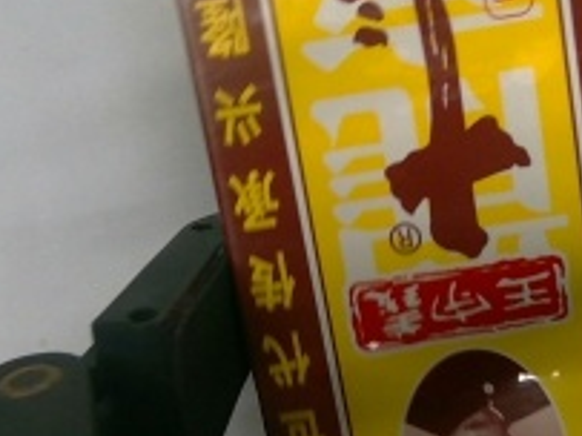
Of the spot at x=118, y=236 and the spot at x=236, y=130, the one sitting further away is the spot at x=118, y=236.
Of the spot at x=18, y=331 and the yellow box @ x=440, y=159, the one sitting further away is the spot at x=18, y=331.
Of the spot at x=64, y=50 and the spot at x=451, y=245, the one sitting further away is the spot at x=64, y=50.
The camera depth at the spot at x=385, y=15 is 67 mm.
